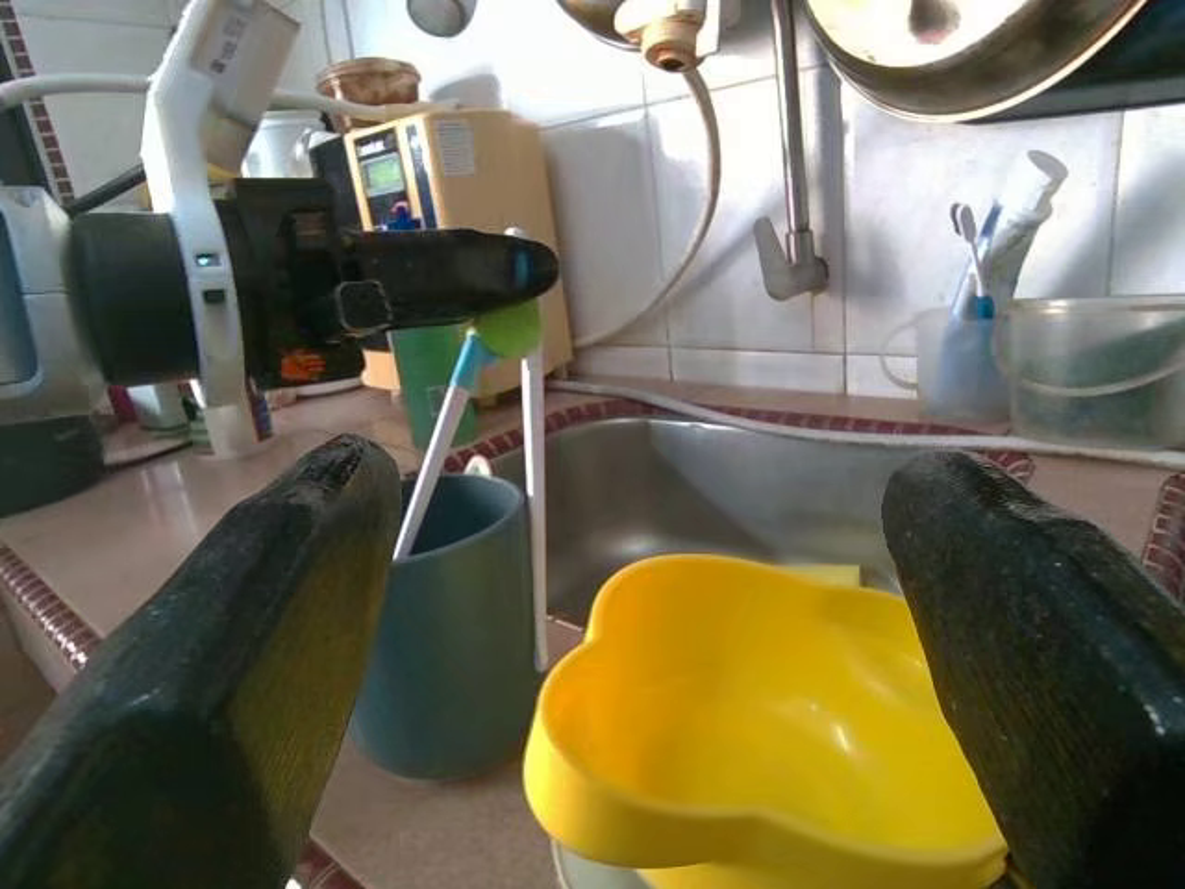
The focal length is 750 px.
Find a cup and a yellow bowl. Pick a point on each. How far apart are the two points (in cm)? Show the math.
Cup: pixel (447, 699), depth ≈ 24.9 cm
Yellow bowl: pixel (737, 732), depth ≈ 21.4 cm
Gap in the image plane ≈ 9.1 cm
Depth gap = 24.9 - 21.4 = 3.5 cm
Distance = √(gap in the image plane² + depth gap²) = √(9.1² + 3.5²) = 9.7 cm
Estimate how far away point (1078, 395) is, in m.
0.444
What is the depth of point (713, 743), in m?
0.209
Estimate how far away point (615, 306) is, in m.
0.812
